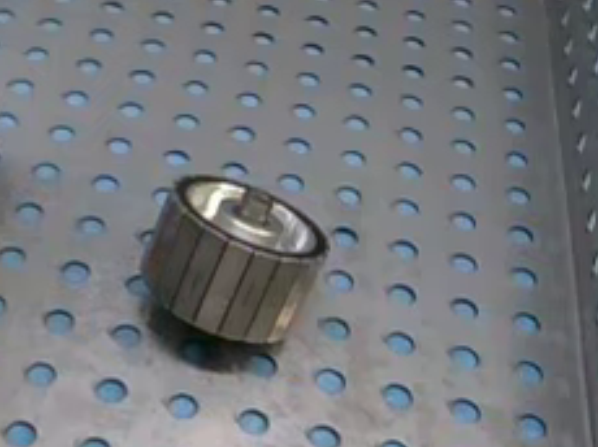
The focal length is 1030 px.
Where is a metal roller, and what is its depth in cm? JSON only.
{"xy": [235, 258], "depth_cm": 20.4}
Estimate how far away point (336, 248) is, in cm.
24.6
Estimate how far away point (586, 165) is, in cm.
26.3
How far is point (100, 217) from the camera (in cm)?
24.4
